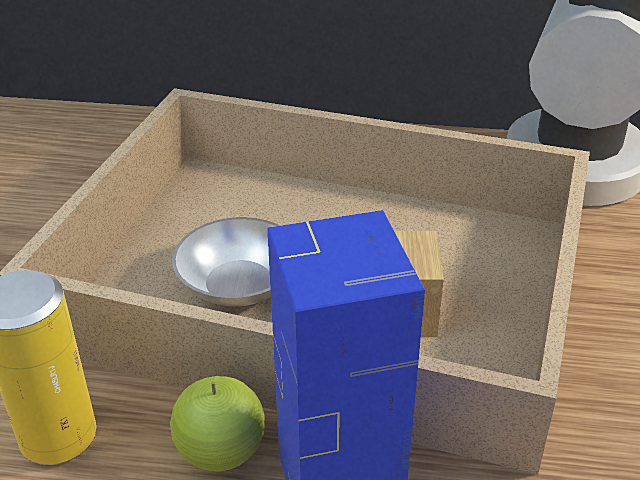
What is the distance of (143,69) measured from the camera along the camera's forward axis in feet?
4.025

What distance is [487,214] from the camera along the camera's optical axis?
2.655 ft

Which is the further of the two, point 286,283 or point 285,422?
point 285,422

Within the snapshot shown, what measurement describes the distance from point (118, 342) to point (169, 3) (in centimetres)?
65.7

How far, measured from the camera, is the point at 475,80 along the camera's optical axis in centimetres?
116.6

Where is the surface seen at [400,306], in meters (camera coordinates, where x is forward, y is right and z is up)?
(0.435, 0.040, -0.033)

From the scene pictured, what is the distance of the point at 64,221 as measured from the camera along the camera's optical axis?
2.247ft

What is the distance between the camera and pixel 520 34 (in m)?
1.118

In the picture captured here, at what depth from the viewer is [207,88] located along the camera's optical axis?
1.231 metres

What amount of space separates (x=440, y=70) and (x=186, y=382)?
2.213 feet

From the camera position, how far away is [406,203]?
82.4 cm

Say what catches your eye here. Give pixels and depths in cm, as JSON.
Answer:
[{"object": "box", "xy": [344, 347], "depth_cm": 44.3}, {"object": "can", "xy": [42, 370], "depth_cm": 53.3}]

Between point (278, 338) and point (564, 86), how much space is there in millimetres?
408

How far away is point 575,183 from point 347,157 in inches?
8.57

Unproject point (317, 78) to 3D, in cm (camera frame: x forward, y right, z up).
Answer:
(119.7, -0.3, 22.3)

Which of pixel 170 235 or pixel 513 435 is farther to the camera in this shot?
pixel 170 235

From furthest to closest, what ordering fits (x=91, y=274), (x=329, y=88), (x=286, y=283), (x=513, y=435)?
(x=329, y=88) → (x=91, y=274) → (x=513, y=435) → (x=286, y=283)

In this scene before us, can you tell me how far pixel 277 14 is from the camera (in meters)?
1.148
